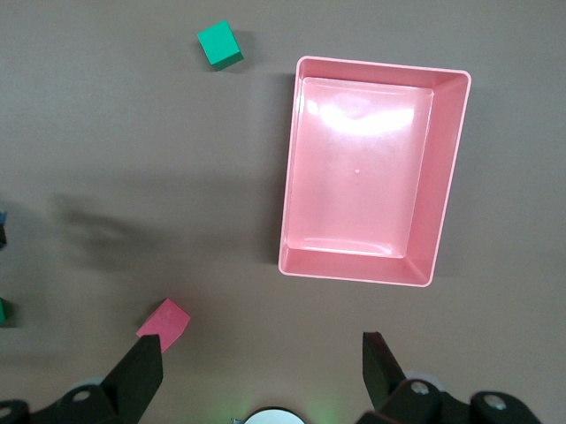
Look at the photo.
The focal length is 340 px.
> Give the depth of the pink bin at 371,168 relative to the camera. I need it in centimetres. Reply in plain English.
The pink bin at 371,168 is at a depth of 59.1 centimetres.
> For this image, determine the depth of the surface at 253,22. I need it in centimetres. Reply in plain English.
The camera is separated from the surface at 253,22 by 54.4 centimetres.
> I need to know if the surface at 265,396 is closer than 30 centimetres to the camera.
No.
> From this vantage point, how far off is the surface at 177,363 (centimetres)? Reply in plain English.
Measured from the camera, the surface at 177,363 is 69.1 centimetres away.
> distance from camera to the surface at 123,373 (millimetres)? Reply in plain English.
In this image, the depth of the surface at 123,373 is roughly 116 millimetres.
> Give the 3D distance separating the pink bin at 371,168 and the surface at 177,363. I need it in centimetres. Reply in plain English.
The straight-line distance between the pink bin at 371,168 and the surface at 177,363 is 54.1 centimetres.
